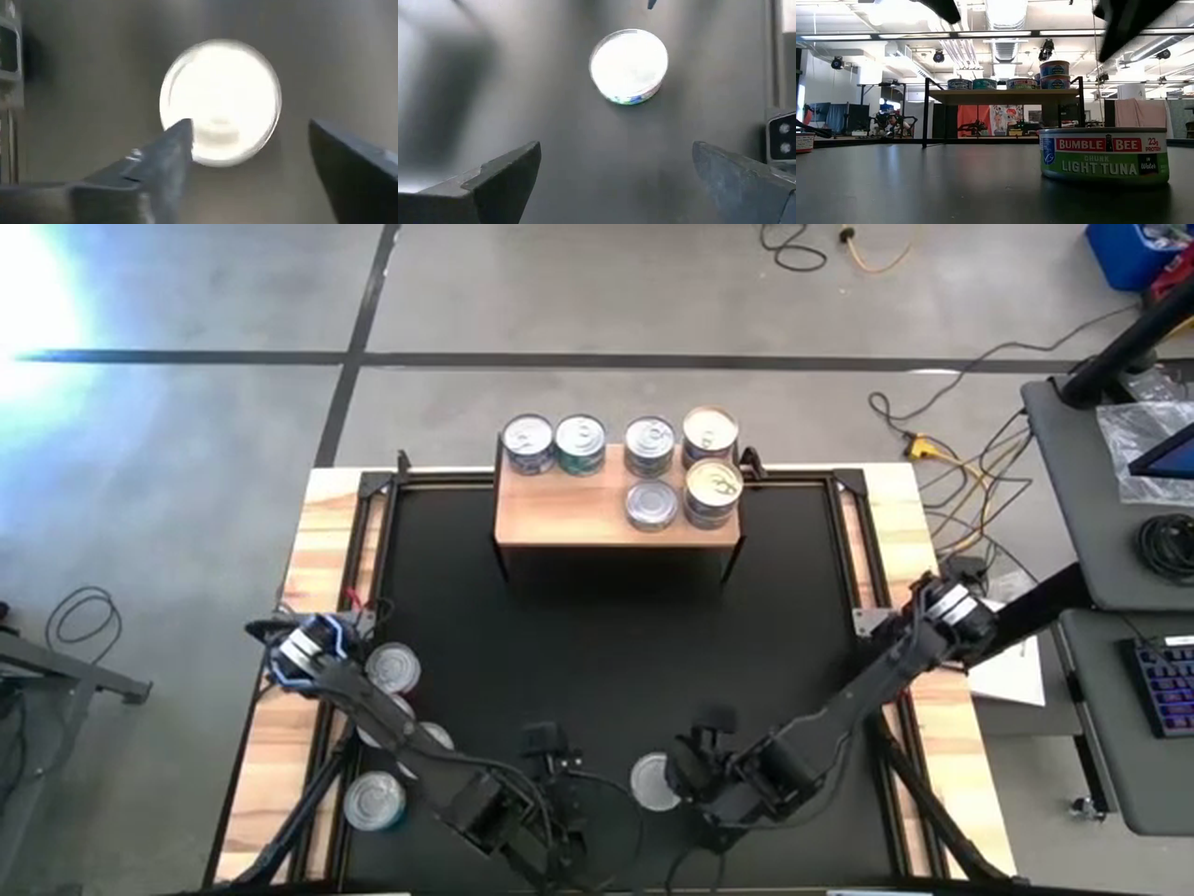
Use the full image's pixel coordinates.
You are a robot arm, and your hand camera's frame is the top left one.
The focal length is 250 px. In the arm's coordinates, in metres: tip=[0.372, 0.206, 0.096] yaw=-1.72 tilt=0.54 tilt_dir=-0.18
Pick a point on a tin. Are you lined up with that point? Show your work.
Tin: pixel (220, 102)
Spot straight below the gripper: (244, 134)
Offset right in the image ≈ -0.020 m
Offset up in the image ≈ 0.026 m
Image right, in the arm's axes = (cos(yaw), sin(yaw)) = (cos(-1.72), sin(-1.72)) = (-0.149, -0.989)
Image up, in the arm's axes = (-sin(yaw), cos(yaw)) = (0.989, -0.149)
Move = offset right × image right + offset up × image up = -0.020 × (-0.149, -0.989) + 0.026 × (0.989, -0.149) = (0.029, 0.016) m
Goal = tip + move = (0.372, 0.206) + (0.029, 0.016) = (0.401, 0.222) m
Distance to move = √(0.029² + 0.016²) = 0.033 m
Lined up (within 0.02 m)? 0.033 ≥ 0.02, so no
